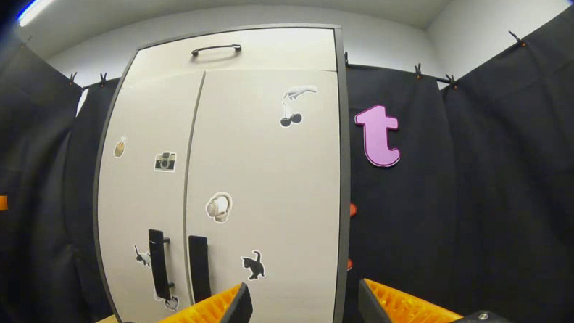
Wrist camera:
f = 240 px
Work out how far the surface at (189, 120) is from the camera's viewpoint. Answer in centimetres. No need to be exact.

44 cm

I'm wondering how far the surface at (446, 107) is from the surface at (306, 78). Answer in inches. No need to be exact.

41 in

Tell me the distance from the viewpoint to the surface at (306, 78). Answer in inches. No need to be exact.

18 in

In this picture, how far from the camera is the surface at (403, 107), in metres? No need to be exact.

1.05 m

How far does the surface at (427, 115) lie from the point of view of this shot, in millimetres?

1018 mm

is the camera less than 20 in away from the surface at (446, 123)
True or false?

false

